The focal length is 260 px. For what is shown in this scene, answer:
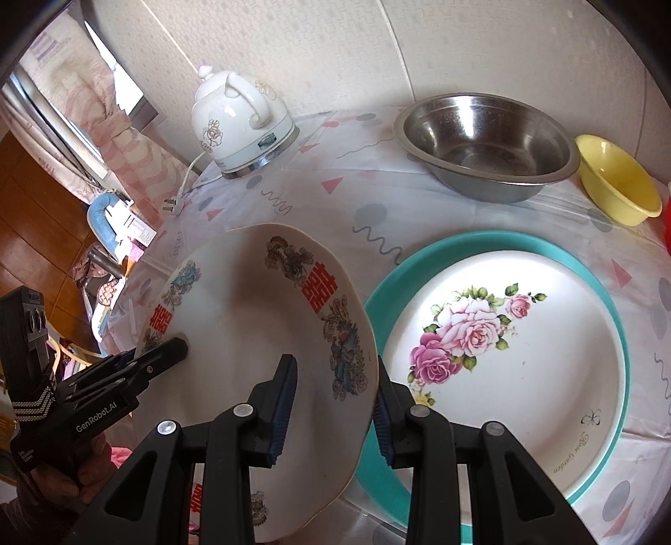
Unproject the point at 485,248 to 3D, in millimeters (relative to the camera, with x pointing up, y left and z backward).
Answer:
(31, -109, -156)

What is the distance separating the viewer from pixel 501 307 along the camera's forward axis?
0.135m

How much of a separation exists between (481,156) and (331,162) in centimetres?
17.5

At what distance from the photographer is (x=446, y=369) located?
13.5cm

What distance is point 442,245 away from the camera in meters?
0.169

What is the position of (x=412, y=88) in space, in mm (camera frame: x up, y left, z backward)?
(307, -122, -281)

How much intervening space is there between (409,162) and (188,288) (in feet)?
0.806

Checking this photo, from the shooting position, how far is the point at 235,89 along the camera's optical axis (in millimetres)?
233

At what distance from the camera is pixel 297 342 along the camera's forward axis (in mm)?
145

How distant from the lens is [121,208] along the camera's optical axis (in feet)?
2.361

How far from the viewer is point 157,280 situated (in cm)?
32.1

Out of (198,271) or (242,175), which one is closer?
(198,271)

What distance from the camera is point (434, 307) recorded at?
0.144m

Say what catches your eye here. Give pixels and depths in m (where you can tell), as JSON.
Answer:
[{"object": "yellow bowl", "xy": [616, 184]}, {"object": "steel bowl", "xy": [482, 143], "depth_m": 0.214}, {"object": "teal-rimmed rose plate", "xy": [503, 356], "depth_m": 0.125}]

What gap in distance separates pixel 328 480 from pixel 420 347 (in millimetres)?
90

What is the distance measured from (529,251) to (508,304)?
4.7 centimetres

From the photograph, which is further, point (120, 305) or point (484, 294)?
point (120, 305)

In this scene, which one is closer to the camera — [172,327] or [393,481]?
[393,481]
